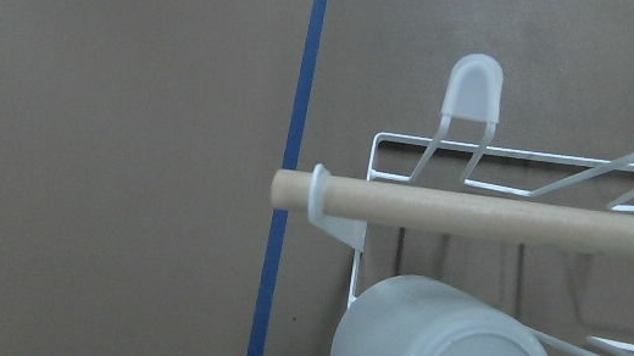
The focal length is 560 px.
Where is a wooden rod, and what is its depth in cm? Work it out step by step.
Position in the image: (402, 206)
Opposite edges: (538, 245), (543, 205)
Size in pixels = sqrt((543 - 538)^2 + (245 - 205)^2) = 40 px
True size: about 1.3 cm
Distance = focal length * true size / size in pixels = 560 * 1.3 / 40 = 18.2 cm
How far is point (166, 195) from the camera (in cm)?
37.2
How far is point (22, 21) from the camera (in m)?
0.41
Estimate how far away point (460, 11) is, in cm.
38.3
